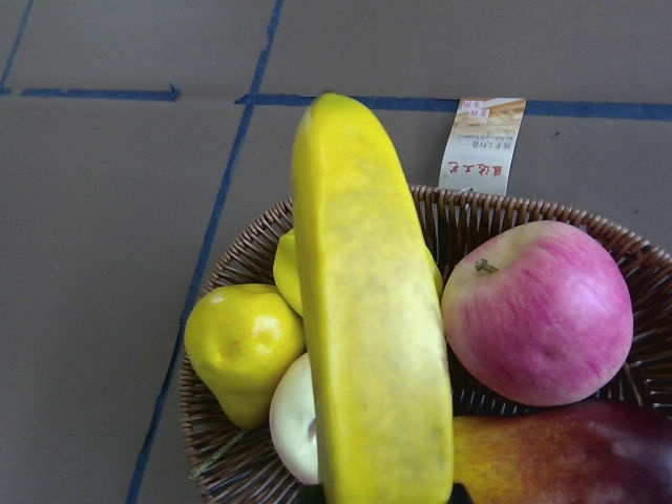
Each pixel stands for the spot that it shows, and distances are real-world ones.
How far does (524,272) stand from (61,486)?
42.2 cm

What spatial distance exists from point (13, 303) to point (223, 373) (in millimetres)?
356

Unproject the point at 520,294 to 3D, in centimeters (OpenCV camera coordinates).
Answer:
(7.7, 1.8, 20.3)

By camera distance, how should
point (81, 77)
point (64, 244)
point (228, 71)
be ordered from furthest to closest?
1. point (81, 77)
2. point (64, 244)
3. point (228, 71)

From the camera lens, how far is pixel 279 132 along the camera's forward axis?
398mm

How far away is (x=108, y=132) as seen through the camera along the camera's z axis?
1.633ft

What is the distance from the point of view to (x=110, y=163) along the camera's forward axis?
1.590 ft

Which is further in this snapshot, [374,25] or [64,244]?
[64,244]

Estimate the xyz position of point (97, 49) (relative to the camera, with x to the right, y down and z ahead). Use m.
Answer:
(-0.269, -0.225, 0.542)

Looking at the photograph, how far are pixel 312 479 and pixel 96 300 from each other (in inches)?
11.97

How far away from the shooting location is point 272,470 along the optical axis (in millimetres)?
307

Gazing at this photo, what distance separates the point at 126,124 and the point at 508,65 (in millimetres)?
365

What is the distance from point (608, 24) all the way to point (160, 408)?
1.372 feet

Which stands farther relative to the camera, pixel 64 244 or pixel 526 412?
pixel 64 244

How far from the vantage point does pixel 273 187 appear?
0.388 meters

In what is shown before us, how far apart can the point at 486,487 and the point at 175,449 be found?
248 millimetres

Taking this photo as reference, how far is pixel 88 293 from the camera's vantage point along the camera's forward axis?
1.491 ft

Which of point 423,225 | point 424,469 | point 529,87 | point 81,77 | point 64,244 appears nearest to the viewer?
point 424,469

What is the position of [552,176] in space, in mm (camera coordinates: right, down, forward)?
(131, -45, 296)

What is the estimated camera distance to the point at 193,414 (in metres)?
0.323

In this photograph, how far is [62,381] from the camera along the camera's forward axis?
0.442 metres

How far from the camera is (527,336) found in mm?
201

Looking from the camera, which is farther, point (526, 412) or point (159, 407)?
point (159, 407)
